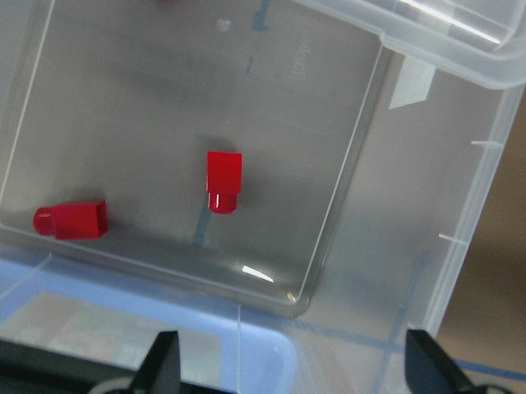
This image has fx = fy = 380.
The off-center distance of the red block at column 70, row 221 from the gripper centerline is 0.180 m left.
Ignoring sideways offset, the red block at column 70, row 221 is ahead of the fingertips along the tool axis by 0.170 m.
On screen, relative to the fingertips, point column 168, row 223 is higher.
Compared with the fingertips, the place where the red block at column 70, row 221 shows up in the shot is higher.
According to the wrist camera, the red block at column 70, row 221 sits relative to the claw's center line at 0.020 m up.
